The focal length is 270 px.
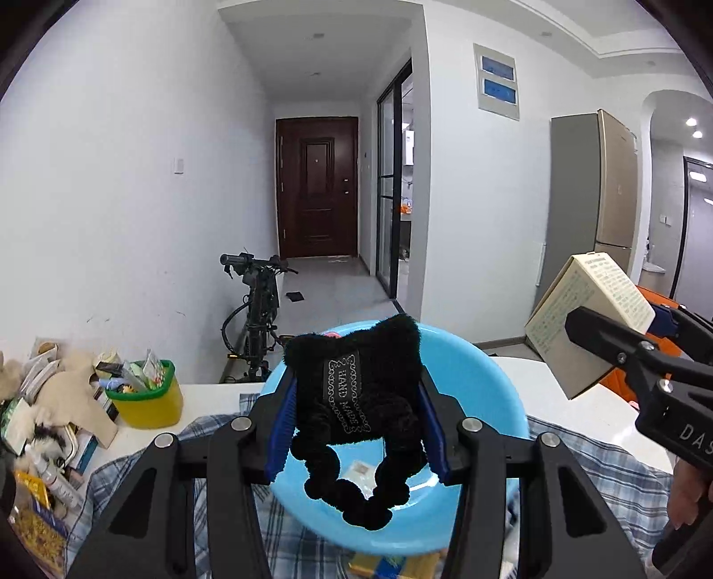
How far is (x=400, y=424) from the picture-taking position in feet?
0.285

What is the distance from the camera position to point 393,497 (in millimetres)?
89

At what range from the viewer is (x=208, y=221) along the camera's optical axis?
137.3 cm

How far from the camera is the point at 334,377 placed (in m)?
0.103

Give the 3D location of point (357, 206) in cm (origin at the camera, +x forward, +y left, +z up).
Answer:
(393.1, -1.7, 140.3)

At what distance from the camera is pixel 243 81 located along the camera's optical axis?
5.198 feet

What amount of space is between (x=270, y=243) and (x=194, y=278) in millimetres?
2241

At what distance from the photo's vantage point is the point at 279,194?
3707 mm

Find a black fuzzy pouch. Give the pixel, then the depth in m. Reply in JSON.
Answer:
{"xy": [356, 379], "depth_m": 0.100}

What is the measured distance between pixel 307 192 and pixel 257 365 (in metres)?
3.274

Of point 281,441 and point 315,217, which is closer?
point 281,441

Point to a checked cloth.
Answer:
(110, 487)

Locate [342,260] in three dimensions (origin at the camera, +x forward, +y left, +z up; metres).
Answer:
(4.029, 0.201, 0.592)

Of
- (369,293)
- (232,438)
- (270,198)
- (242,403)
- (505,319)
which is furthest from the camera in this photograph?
(270,198)

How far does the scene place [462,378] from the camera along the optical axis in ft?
1.150

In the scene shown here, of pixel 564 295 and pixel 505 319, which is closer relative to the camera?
pixel 564 295

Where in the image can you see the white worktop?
(592,414)

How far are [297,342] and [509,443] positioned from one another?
9.4cm

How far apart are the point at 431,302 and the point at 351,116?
3210mm

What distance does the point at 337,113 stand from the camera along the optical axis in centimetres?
327.9
